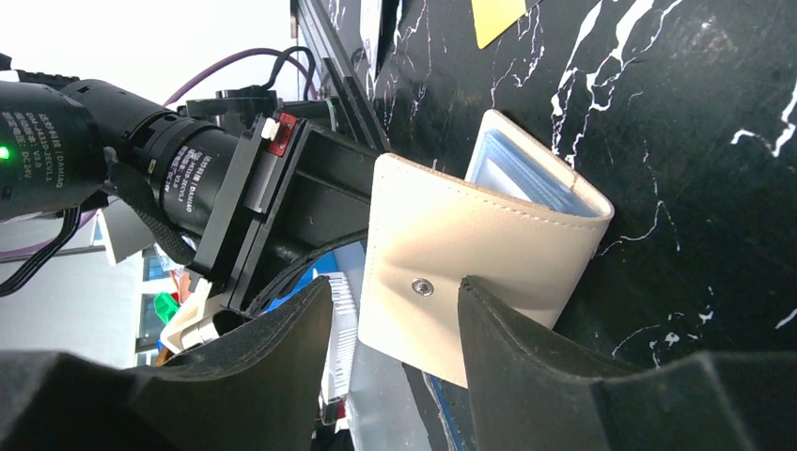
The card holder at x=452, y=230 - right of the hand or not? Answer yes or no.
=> yes
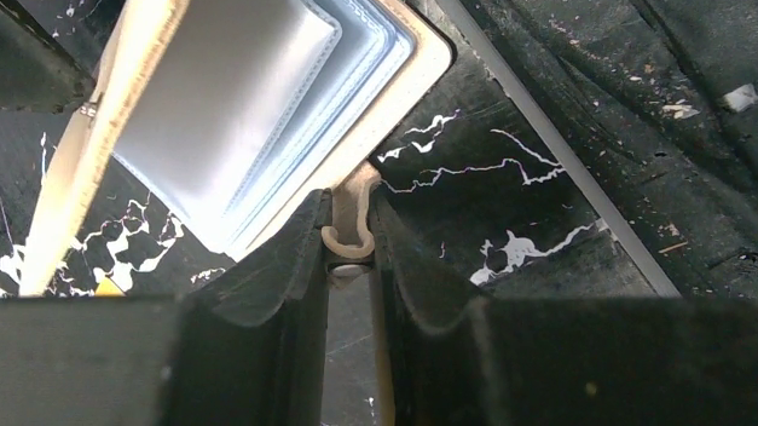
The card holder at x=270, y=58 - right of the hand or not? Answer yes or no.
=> no
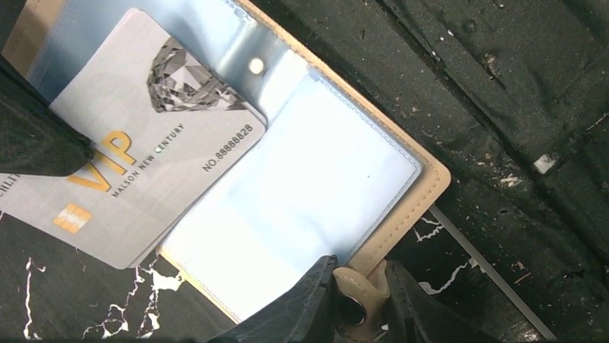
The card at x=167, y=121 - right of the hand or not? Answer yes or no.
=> no
